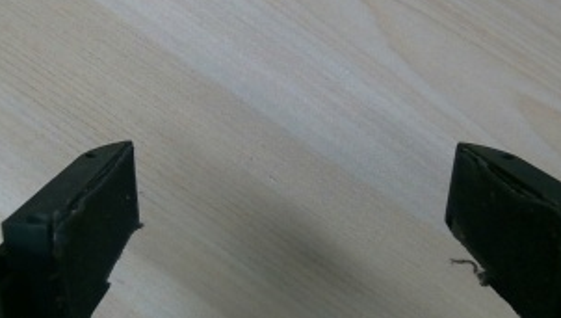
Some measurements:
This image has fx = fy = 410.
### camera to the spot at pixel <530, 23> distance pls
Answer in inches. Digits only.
6.8

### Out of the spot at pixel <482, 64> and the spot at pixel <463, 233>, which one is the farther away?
spot at pixel <482, 64>

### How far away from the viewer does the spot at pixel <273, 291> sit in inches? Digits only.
5.6

